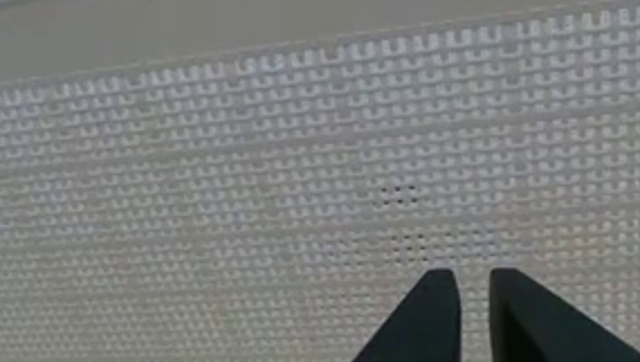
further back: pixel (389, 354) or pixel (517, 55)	pixel (517, 55)
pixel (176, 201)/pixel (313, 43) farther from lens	pixel (176, 201)
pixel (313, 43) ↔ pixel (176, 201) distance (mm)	63
